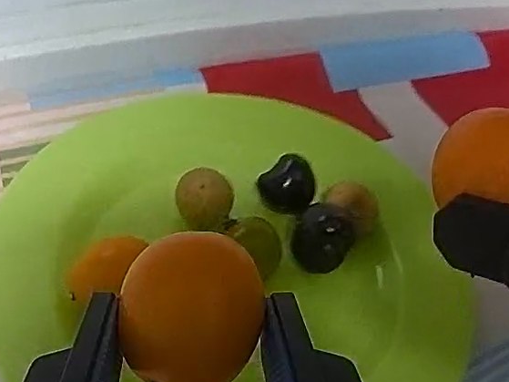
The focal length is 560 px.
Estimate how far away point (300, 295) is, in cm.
24.1
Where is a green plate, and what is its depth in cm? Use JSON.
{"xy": [391, 310], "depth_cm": 23.2}
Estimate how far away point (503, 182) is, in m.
0.121
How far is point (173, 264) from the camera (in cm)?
11.0
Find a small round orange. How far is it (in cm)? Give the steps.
Location: (104, 264)
Opposite edges: (75, 301), (132, 236)
Size in the image = √((132 - 75)² + (301 - 236)²) = 86 px
Physical size ≈ 3.4 cm
Distance from the camera = focal length · physical size / size in the image = 560 · 3.4 / 86 = 22.1 cm
